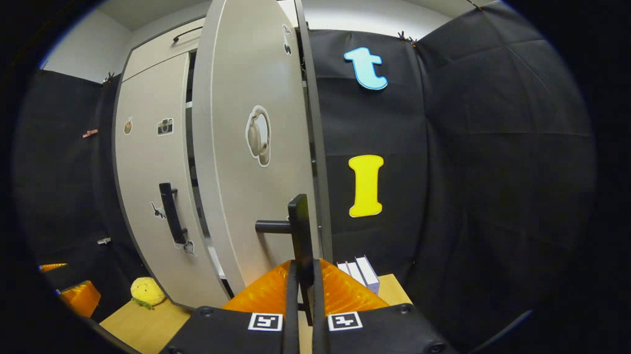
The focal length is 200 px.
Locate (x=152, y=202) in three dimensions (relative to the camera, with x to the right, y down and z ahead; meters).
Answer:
(-0.234, 0.045, 0.213)

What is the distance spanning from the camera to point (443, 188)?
1.706 feet

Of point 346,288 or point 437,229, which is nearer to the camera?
point 346,288

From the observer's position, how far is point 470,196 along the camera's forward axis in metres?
0.413

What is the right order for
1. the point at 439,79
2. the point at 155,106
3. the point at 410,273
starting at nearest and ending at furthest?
1. the point at 155,106
2. the point at 439,79
3. the point at 410,273

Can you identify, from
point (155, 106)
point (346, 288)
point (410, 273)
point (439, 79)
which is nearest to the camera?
point (346, 288)

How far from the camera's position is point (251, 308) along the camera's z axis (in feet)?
0.251

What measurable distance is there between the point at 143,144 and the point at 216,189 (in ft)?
0.749

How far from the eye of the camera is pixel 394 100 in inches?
21.67

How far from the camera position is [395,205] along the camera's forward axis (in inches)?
23.49

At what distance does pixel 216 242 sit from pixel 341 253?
57.7 cm

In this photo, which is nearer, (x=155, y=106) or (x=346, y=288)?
(x=346, y=288)

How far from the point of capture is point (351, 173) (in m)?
0.570

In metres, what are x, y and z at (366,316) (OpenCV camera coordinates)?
(0.023, 0.067, 0.063)

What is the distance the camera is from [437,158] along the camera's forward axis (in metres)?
0.541

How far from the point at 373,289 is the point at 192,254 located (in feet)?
1.003

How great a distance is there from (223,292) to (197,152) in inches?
11.27

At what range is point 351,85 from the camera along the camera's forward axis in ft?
1.750

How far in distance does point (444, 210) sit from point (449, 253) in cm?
15.8

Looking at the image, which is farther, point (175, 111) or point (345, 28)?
point (345, 28)

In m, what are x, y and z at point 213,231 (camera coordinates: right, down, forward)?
(-0.057, 0.035, 0.097)

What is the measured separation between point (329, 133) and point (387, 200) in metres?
0.294

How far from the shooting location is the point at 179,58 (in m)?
0.188
